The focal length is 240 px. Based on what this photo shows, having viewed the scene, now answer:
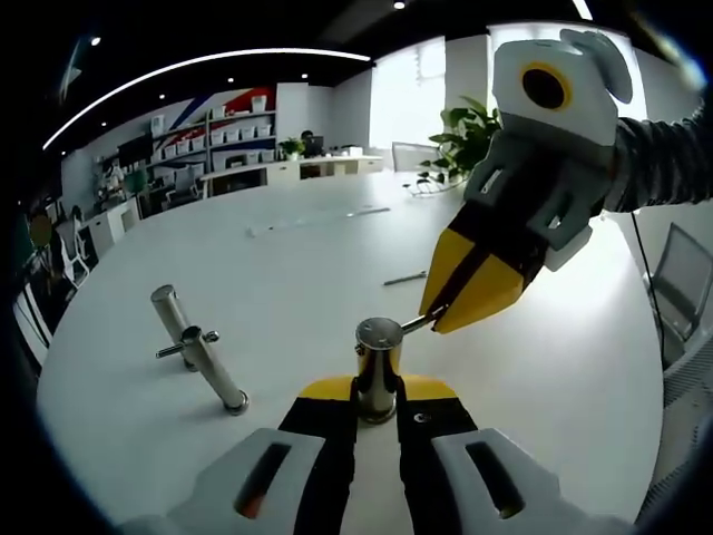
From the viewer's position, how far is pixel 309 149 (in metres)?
3.25

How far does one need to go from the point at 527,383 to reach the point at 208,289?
0.32m

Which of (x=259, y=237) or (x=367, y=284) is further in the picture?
(x=259, y=237)

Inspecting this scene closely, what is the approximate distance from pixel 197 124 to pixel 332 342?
5536 mm

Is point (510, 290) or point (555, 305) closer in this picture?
point (510, 290)

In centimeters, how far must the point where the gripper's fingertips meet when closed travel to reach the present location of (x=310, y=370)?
5.8

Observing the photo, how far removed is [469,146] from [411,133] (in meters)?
3.09

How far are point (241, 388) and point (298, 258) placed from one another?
0.629 ft

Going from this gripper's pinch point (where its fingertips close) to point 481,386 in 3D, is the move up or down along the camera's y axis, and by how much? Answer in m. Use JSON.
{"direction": "down", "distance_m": 0.020}

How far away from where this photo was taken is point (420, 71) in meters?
2.52

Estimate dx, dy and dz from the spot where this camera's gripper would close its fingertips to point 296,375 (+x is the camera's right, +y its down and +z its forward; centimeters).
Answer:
(-5.5, 1.2, 2.9)

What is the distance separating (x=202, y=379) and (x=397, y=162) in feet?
5.38

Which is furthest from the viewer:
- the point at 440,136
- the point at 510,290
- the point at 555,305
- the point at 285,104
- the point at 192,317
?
the point at 285,104

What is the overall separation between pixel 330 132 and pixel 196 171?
10.421 feet

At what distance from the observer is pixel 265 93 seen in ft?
12.15

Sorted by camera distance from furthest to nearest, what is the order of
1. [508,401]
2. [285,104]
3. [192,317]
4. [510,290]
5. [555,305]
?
[285,104]
[555,305]
[192,317]
[508,401]
[510,290]

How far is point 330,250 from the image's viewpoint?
1.037ft

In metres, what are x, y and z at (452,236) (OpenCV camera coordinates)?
(0.043, -0.019, 0.118)

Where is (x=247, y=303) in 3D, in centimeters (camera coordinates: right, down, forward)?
(-12.2, 3.1, 20.8)

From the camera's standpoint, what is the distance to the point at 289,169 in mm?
2500

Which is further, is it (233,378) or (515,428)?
(233,378)

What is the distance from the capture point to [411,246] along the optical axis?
33.2 centimetres

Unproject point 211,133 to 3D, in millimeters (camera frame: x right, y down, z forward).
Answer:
(-3255, -2819, 3332)

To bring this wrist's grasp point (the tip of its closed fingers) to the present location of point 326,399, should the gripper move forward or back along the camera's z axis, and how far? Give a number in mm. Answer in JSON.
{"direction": "back", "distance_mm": 27}

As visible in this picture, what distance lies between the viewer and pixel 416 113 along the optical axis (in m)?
2.92

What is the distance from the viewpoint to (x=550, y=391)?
0.12 m

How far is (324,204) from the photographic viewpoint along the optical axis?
53.8cm
